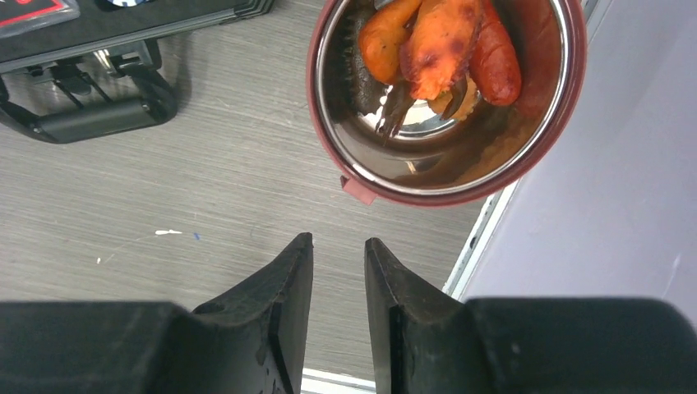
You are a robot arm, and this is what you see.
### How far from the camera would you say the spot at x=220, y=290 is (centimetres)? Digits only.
38.0

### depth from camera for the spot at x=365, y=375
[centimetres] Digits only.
43.5

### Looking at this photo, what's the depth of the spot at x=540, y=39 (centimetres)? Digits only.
20.6

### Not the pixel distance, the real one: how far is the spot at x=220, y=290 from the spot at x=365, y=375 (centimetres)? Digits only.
20.5

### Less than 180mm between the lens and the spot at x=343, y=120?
No

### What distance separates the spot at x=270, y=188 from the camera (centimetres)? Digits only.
32.3

